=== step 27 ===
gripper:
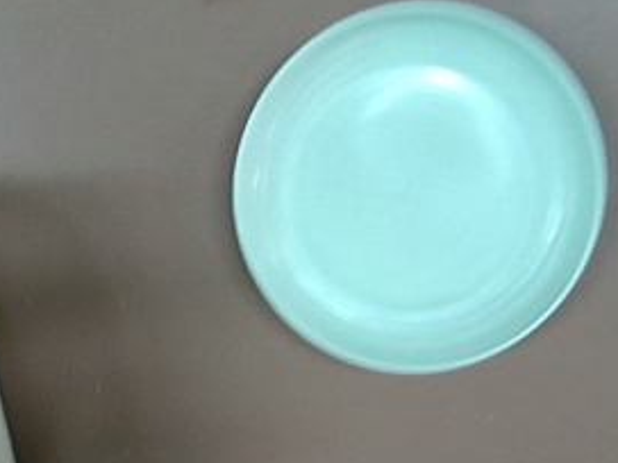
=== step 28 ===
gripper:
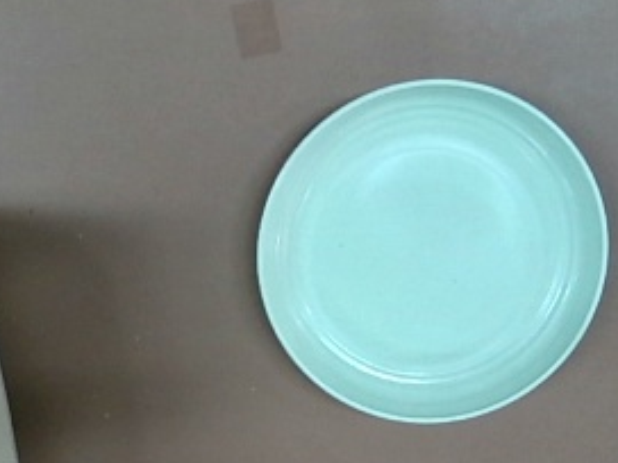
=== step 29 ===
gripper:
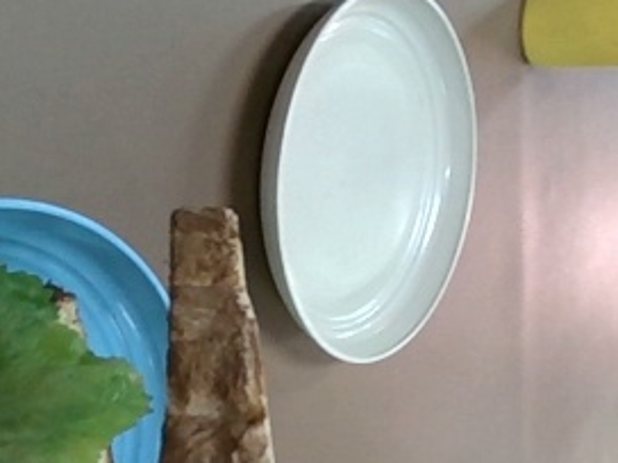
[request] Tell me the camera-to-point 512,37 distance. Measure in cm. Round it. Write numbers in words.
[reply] Sixty-six centimetres
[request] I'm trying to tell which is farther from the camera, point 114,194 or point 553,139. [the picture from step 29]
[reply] Point 553,139
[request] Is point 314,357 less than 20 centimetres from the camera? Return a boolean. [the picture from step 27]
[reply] False
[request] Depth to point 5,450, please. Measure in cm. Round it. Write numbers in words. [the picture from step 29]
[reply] Twenty-seven centimetres
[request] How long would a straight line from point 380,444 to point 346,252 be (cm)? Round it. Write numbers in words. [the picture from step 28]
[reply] Thirteen centimetres
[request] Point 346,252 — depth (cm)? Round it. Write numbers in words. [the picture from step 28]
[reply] Fifty-two centimetres
